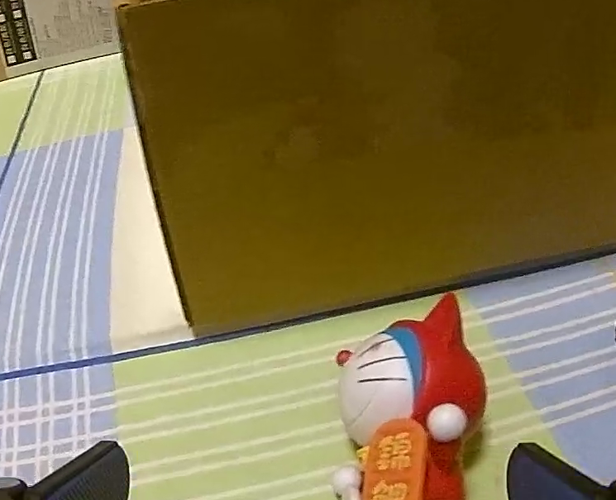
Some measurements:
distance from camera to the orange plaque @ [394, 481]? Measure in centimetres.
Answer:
Roughly 15.1 centimetres
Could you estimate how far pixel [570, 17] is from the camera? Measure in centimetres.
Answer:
Roughly 17.5 centimetres
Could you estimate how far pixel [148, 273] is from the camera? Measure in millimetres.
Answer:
Roughly 263 millimetres
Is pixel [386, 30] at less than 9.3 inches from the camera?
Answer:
Yes
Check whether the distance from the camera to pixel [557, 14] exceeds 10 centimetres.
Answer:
Yes
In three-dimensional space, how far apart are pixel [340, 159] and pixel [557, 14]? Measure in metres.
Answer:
Roughly 0.085 metres
